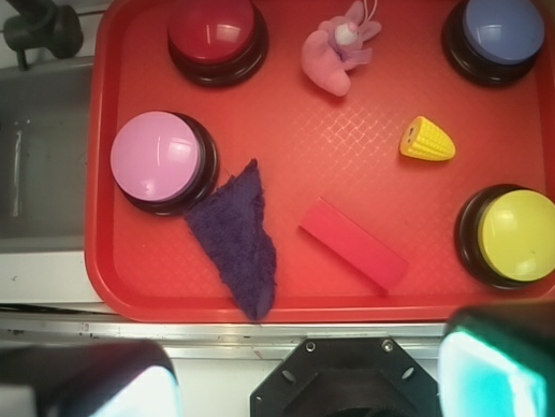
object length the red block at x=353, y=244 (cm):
9.3
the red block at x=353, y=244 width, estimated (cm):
2.9
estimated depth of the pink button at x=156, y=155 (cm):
26.6
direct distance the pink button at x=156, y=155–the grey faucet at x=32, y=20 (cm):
16.8
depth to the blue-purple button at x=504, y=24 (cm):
27.5
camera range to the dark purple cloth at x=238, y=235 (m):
0.286
